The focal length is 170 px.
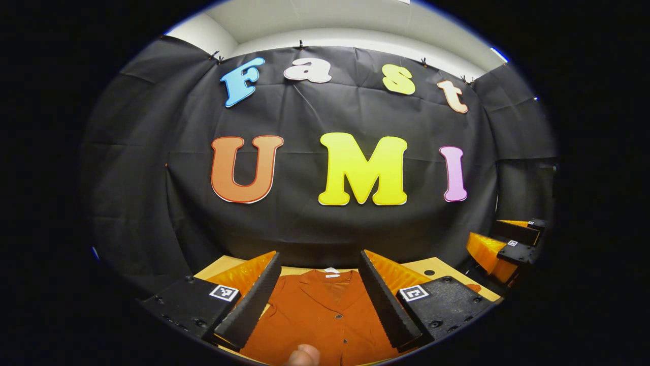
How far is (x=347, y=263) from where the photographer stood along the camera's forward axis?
0.625 meters

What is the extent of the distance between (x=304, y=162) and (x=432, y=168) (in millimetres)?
518

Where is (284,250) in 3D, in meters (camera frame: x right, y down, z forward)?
(-0.161, 0.290, 0.596)

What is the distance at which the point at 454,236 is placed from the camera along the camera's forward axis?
0.583 meters

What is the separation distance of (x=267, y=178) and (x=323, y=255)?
0.408 metres

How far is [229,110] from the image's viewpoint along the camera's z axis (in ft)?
1.814

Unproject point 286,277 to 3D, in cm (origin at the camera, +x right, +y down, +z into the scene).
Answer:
(-14.6, 40.2, 53.1)

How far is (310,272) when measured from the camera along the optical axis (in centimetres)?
57.8

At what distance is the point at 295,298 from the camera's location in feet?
1.272

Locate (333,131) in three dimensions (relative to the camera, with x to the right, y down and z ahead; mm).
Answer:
(34, -232, 567)

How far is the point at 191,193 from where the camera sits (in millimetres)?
527

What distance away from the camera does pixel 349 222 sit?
1.879 feet

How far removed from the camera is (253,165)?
0.560 m

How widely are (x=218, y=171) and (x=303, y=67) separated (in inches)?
25.80

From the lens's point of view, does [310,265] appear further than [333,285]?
Yes

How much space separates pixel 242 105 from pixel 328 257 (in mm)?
819

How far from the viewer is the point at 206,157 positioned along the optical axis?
1.790ft

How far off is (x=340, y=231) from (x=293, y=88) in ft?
2.251

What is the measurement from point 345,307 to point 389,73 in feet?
3.552
